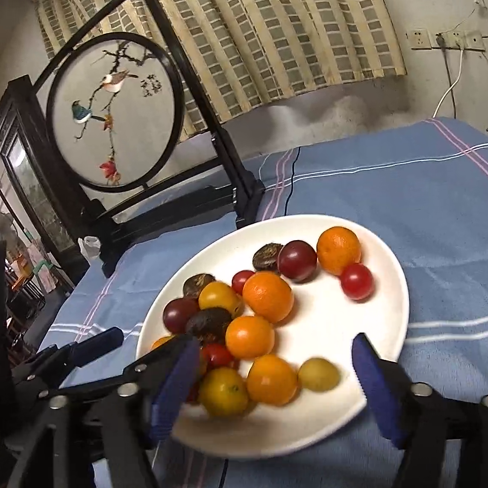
<question>Hey, quick one: which is bigger in the real world, the red tomato @ [356, 277] or the orange @ [268, 295]? Answer in JSON.</question>
<answer>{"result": "orange"}</answer>
<question>Against the red tomato @ [356, 277], is the orange @ [268, 295] positioned right or left in this shot? Answer in JSON.</question>
<answer>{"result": "left"}</answer>
<question>Must the plate @ [325, 322] go left or right to be in the horizontal centre of the picture? Answer in JSON.</question>
<answer>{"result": "left"}</answer>
